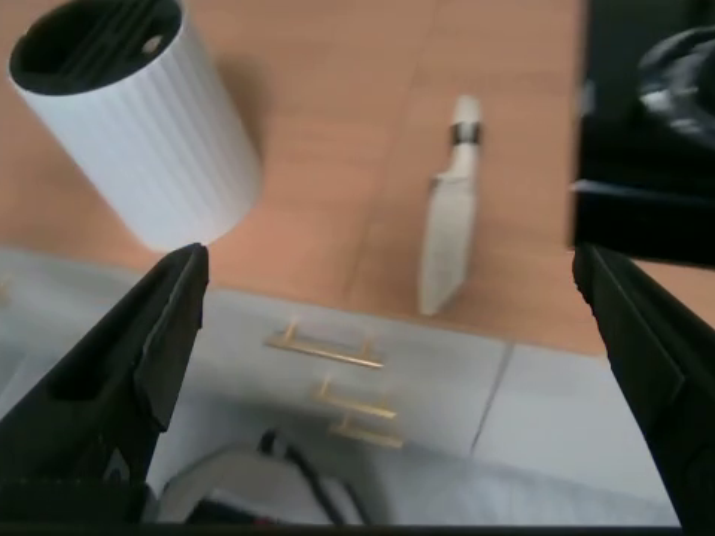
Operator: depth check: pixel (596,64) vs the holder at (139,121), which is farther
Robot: pixel (596,64)
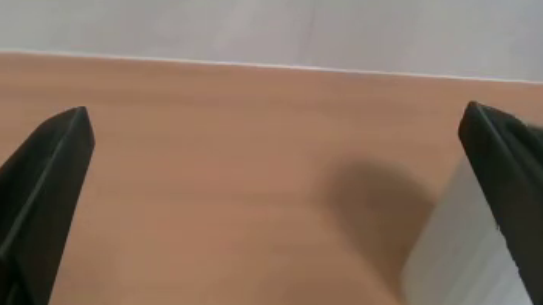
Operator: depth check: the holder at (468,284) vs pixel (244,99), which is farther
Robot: pixel (244,99)
